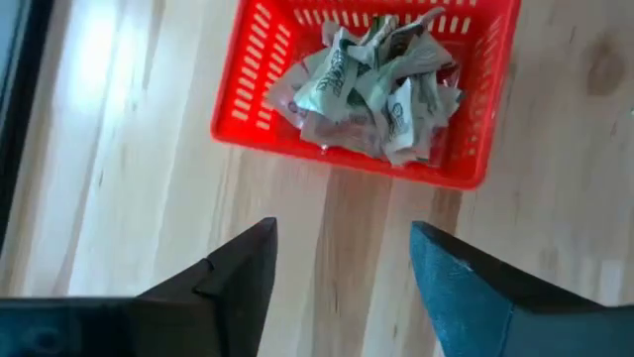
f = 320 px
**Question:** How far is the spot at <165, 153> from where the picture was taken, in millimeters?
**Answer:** Close to 267 millimeters.

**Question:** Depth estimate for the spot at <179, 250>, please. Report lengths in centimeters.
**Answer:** Maybe 25.5 centimeters.

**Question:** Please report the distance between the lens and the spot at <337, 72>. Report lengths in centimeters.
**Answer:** 19.9 centimeters.

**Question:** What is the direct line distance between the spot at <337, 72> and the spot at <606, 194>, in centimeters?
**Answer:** Straight line: 16.9 centimeters.

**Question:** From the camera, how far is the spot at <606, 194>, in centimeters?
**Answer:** 17.8 centimeters from the camera.

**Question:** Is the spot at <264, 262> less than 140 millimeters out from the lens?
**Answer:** Yes

